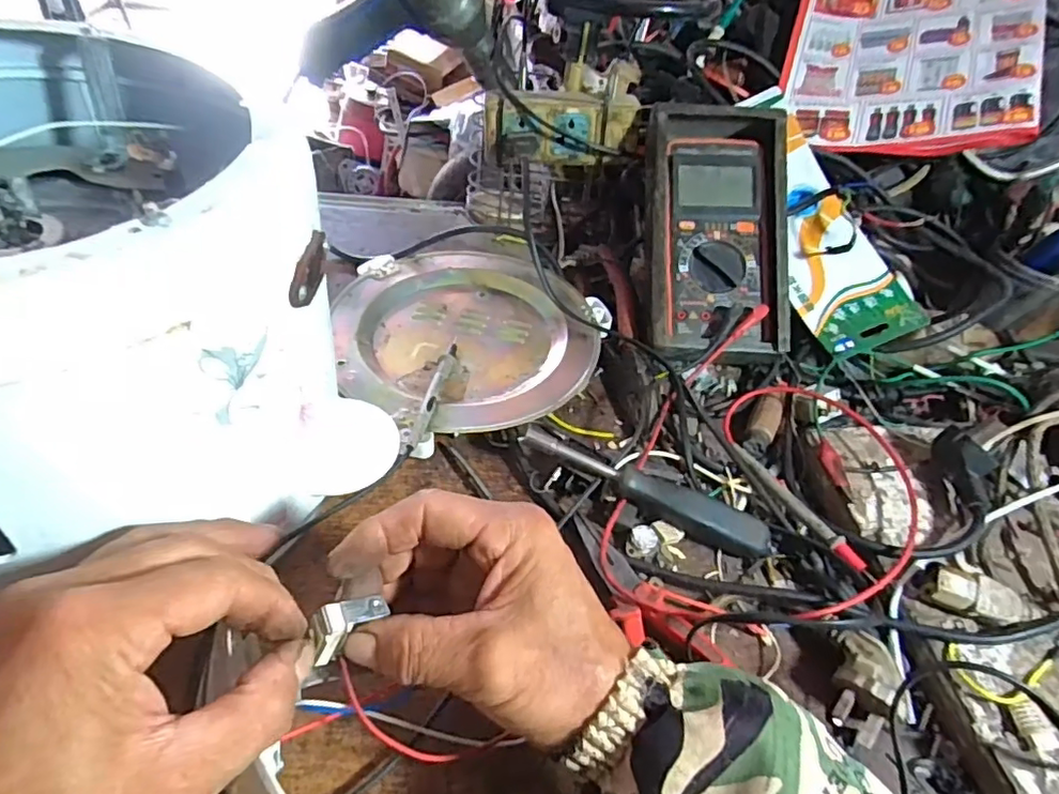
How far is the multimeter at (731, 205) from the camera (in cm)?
51.0
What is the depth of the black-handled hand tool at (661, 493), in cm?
39.3
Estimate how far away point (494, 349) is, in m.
0.479
